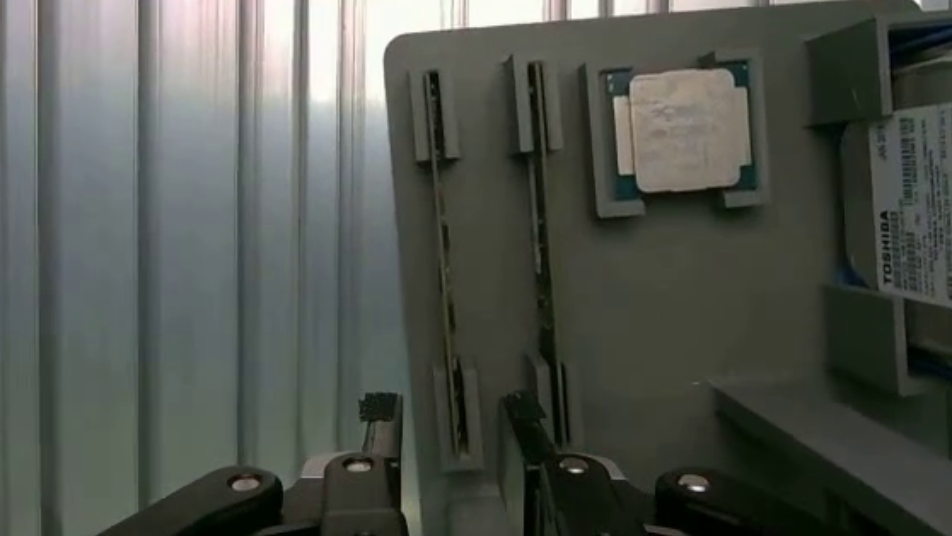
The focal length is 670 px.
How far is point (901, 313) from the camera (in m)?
0.22
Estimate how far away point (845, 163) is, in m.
0.24
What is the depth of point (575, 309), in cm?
25.5
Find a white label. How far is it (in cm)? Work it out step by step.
Position in the image: (913, 145)
Opposite edges: (913, 108), (913, 297)
Size in pixels = 297 − 108 = 189 px
True size ≈ 6.1 cm
Depth = focal length × true size / size in pixels = 670 × 6.1 / 189 = 21.6 cm
